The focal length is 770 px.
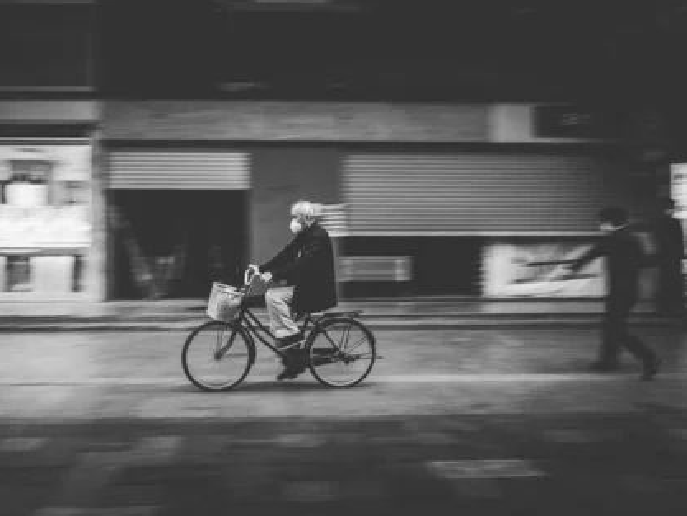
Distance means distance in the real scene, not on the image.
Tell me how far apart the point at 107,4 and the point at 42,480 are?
1084cm

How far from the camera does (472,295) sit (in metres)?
14.4

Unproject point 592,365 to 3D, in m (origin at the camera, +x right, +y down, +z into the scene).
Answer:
(2.88, 1.25, 9.11)

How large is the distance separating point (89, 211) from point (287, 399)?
787cm

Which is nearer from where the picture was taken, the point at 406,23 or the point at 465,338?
the point at 465,338

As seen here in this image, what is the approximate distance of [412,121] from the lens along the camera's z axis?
1394 centimetres

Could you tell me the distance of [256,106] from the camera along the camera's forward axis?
13661 millimetres

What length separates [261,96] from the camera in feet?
44.7

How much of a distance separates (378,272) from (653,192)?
210 inches

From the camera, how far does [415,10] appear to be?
1400 cm

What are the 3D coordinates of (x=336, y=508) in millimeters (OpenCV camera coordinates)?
(-39, 1399, 4280)

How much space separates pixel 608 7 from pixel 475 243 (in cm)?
464

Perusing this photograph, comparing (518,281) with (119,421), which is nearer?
(119,421)

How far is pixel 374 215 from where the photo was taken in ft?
46.2

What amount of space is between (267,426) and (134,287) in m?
8.38

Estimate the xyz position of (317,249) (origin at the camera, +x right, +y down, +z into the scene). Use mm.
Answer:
(-262, -81, 7515)

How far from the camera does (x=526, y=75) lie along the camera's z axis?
14172 mm

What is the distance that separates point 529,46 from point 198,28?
603cm

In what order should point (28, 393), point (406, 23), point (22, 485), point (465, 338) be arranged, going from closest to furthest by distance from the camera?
point (22, 485) → point (28, 393) → point (465, 338) → point (406, 23)

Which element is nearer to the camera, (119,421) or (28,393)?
(119,421)

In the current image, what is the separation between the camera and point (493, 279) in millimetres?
14402

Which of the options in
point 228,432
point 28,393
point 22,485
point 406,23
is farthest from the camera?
point 406,23

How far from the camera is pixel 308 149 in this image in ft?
45.5
